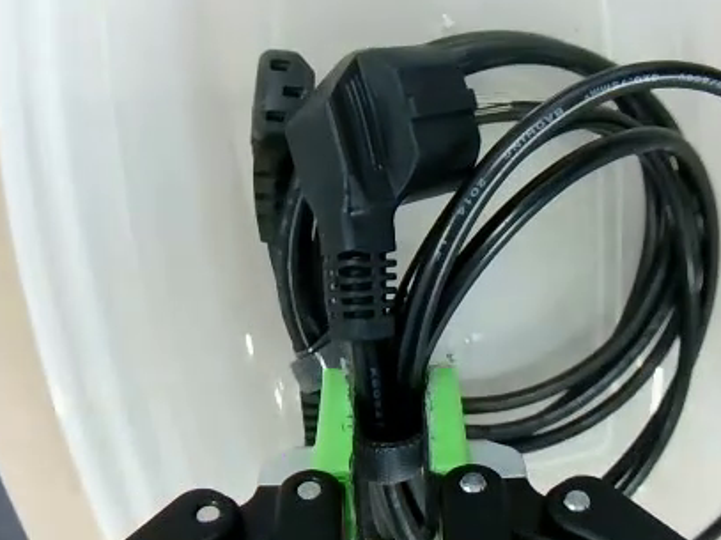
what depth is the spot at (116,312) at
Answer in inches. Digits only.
9.3
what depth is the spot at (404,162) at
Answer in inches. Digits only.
4.9
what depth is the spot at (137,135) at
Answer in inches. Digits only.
7.9
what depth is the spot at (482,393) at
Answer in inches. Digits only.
10.0
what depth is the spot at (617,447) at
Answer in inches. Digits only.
10.5
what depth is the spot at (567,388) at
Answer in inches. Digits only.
8.8
